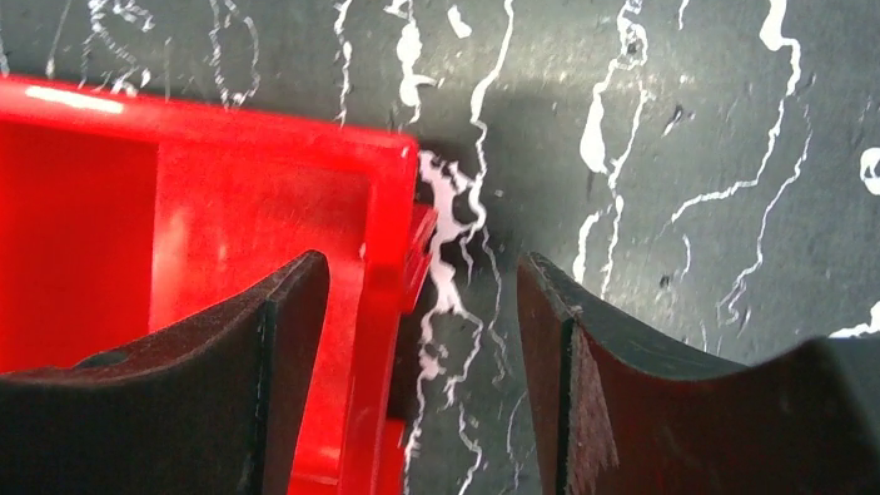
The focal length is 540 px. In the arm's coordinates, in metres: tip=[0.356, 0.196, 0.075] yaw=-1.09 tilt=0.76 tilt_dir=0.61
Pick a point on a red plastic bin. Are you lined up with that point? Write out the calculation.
Red plastic bin: pixel (127, 206)
Spot straight below the gripper: (418, 264)
Offset right in the picture ≈ -0.106 m
Offset up in the picture ≈ 0.011 m
Picture right, in the arm's axes = (cos(yaw), sin(yaw)) = (cos(-1.09), sin(-1.09)) = (0.462, -0.887)
Picture up, in the arm's axes = (-sin(yaw), cos(yaw)) = (0.887, 0.462)
Move = offset right × picture right + offset up × picture up = -0.106 × (0.462, -0.887) + 0.011 × (0.887, 0.462) = (-0.039, 0.099) m
Goal = tip + move = (0.356, 0.196) + (-0.039, 0.099) = (0.317, 0.295) m
Length of the move = √((-0.039)² + 0.099²) = 0.106 m
Lined up (within 0.02 m)? 0.106 ≥ 0.02, so no
